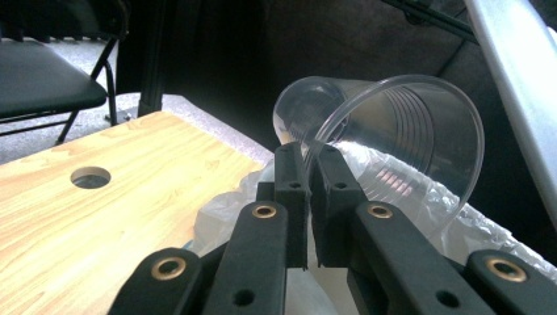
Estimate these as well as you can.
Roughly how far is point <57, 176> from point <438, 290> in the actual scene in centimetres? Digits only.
48.2
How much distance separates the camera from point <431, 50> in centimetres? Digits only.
102.3
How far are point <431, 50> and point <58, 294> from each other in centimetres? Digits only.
119.1
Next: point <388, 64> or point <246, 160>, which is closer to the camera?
point <246, 160>
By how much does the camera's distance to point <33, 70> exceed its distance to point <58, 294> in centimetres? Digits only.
57.6
